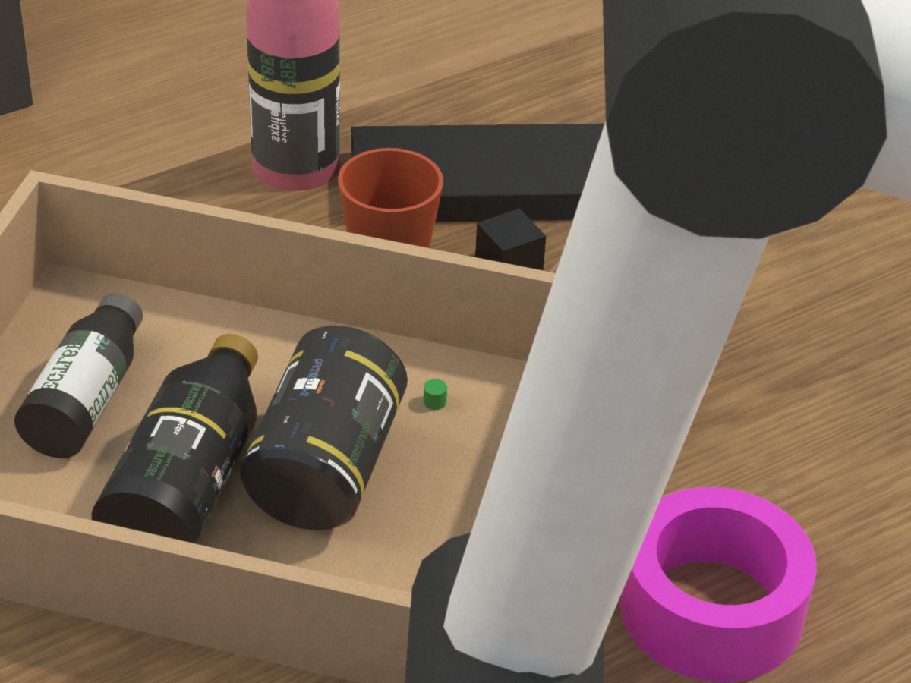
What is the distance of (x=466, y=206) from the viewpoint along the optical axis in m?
1.430

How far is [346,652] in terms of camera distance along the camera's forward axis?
110.7 cm

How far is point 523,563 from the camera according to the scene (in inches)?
32.64

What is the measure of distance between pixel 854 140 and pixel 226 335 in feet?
2.211

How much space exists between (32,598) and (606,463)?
490 millimetres

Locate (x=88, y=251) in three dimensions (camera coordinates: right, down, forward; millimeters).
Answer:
(-254, -62, 1366)

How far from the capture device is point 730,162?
663 millimetres

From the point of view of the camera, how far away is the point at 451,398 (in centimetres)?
129.6

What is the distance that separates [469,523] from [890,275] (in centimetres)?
39.6

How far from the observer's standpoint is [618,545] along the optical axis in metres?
0.822

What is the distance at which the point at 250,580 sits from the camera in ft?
3.569

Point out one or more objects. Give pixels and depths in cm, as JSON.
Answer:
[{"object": "cup", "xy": [391, 190], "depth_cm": 138.4}, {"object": "bottle", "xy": [184, 446], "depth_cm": 116.8}]

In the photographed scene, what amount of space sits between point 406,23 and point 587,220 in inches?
83.00

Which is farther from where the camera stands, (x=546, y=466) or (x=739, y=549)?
(x=739, y=549)

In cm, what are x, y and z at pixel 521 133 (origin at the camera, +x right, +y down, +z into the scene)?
(4.9, -15.7, 148.3)

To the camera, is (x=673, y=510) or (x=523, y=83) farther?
(x=523, y=83)

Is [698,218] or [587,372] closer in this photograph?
[698,218]

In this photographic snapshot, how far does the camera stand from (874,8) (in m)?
0.673
